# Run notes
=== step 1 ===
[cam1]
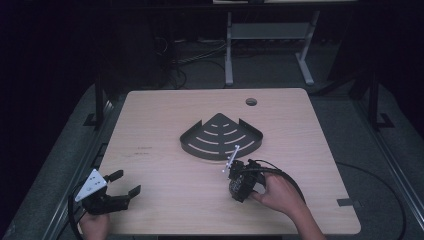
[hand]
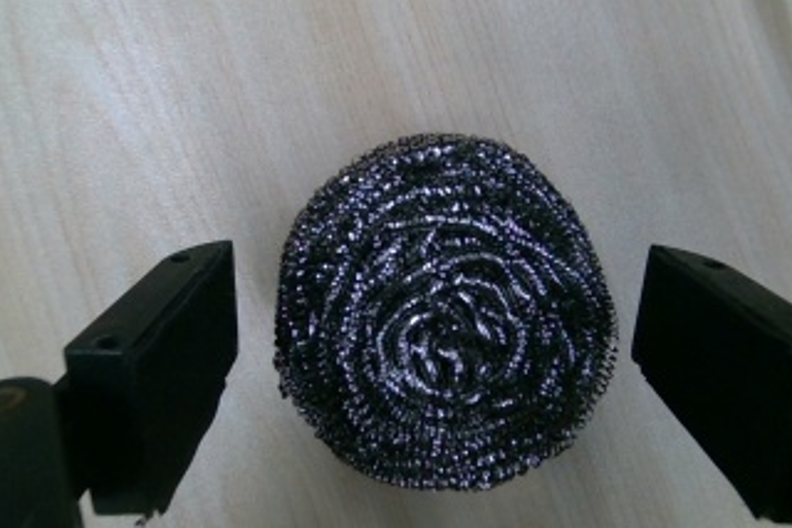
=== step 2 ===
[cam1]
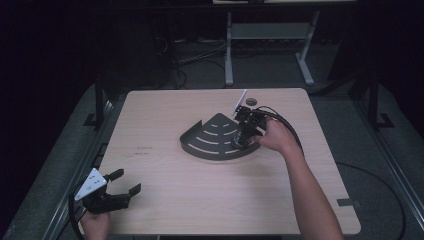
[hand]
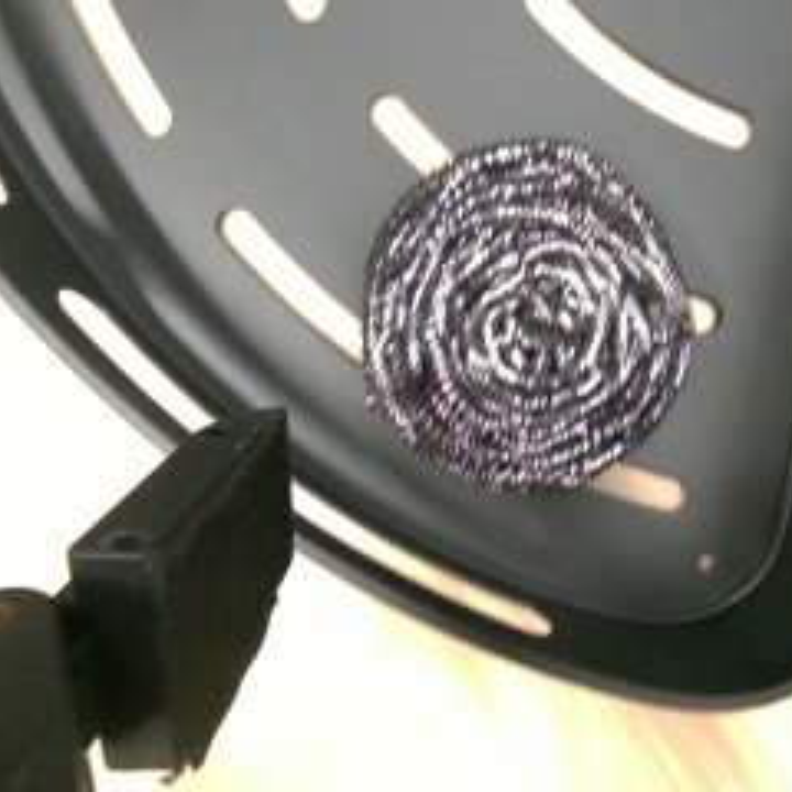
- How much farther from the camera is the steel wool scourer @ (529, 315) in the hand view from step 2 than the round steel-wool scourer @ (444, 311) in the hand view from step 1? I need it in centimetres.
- 3.7 cm
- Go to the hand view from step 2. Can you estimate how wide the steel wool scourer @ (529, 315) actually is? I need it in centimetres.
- roughly 5.6 cm
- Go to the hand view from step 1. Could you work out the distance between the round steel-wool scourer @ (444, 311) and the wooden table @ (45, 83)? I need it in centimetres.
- roughly 10.3 cm
